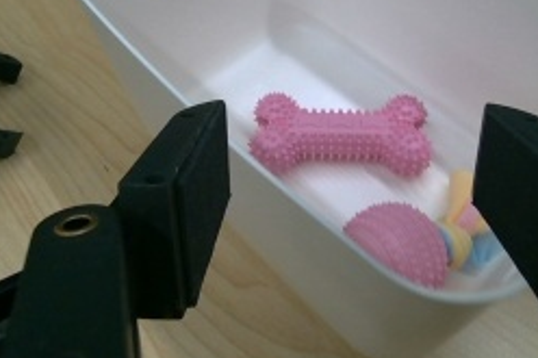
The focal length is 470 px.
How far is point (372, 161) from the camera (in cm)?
31.4
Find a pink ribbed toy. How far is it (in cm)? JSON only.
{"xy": [302, 135], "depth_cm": 29.9}
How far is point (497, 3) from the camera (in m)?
0.263
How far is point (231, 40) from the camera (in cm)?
36.5
